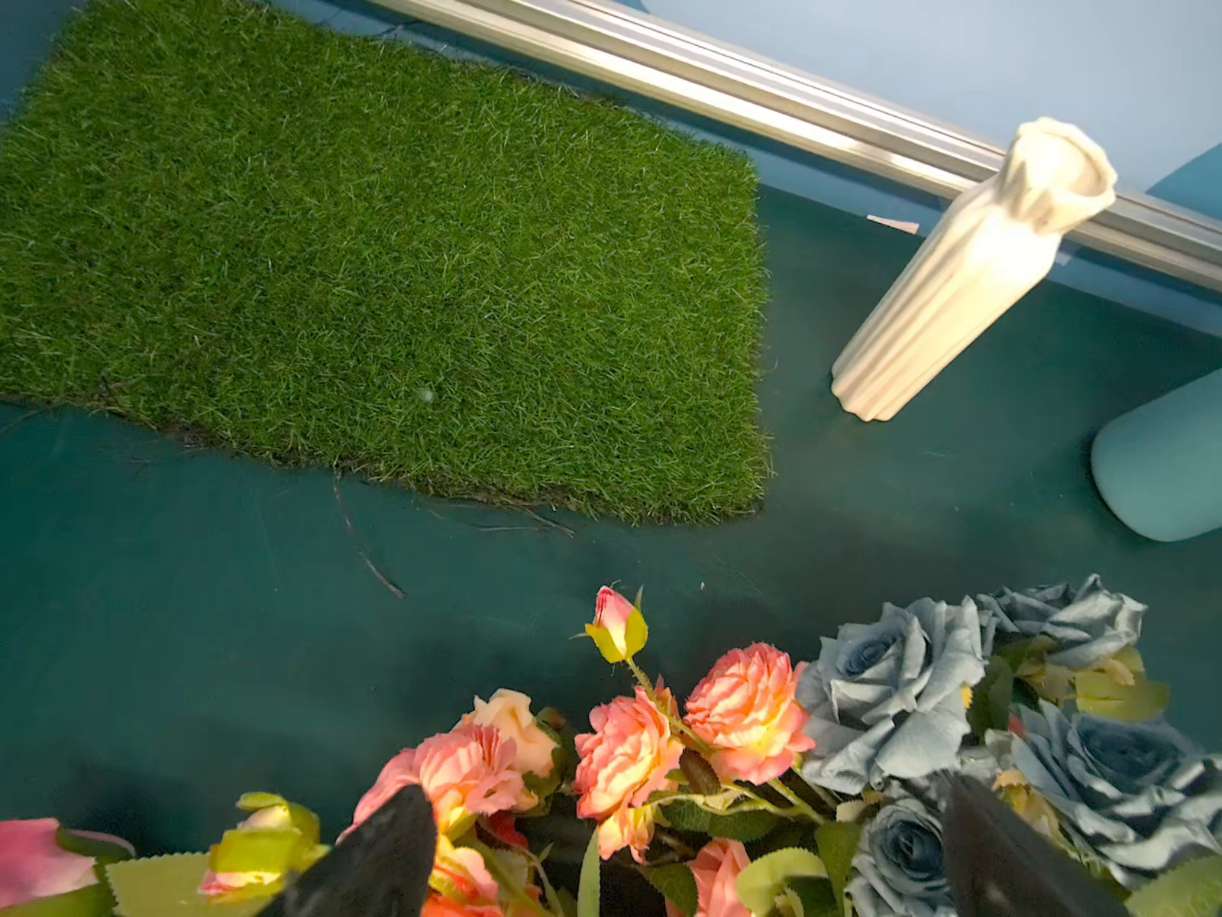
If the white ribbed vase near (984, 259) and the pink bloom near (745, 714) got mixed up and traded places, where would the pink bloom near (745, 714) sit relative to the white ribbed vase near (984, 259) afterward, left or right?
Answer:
right
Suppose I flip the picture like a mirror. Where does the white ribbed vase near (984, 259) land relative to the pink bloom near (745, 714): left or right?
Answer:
left
